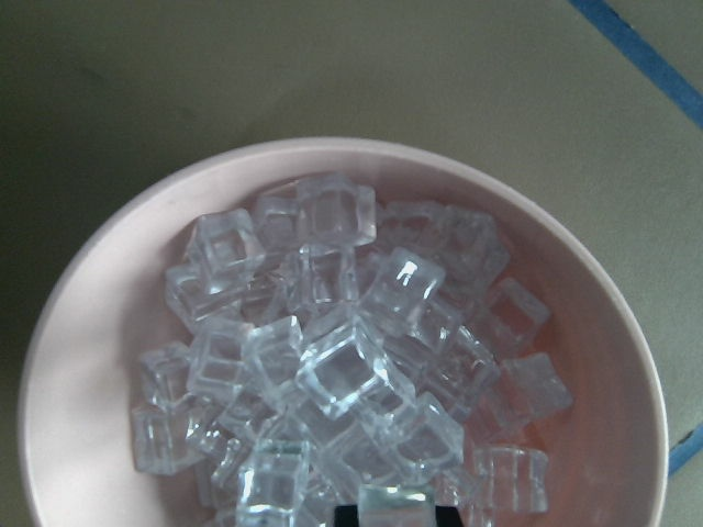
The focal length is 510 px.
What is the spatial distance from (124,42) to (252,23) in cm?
6.1

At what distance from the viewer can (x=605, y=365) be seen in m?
0.17

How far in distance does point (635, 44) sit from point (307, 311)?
0.613ft

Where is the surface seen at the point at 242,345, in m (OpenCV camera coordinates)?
(-0.042, 0.032, 0.195)

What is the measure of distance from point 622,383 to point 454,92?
142 millimetres

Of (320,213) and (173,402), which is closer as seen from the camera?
(320,213)

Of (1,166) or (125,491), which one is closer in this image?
(125,491)

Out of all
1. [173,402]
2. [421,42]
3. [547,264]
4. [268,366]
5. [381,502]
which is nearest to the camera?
[381,502]

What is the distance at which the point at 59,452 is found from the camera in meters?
0.18

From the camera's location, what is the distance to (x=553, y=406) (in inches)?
7.73

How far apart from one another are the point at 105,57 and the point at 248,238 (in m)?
0.13

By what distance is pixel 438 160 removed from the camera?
140 millimetres

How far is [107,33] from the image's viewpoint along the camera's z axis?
9.36 inches

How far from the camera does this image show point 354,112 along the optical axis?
0.24 meters

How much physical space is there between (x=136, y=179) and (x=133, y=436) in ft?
0.39

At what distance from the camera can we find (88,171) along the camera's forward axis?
0.25 metres

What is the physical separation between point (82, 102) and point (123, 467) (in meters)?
0.17

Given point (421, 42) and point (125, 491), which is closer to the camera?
point (125, 491)

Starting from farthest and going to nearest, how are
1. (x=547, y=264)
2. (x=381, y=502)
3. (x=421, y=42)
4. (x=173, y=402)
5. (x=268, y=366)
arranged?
(x=421, y=42), (x=173, y=402), (x=268, y=366), (x=547, y=264), (x=381, y=502)

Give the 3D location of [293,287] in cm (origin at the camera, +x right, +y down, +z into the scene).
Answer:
(-2.2, 1.0, 19.1)

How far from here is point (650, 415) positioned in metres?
0.15

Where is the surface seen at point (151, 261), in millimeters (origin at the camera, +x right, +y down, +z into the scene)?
(-74, 0, 187)

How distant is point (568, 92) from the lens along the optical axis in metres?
0.23
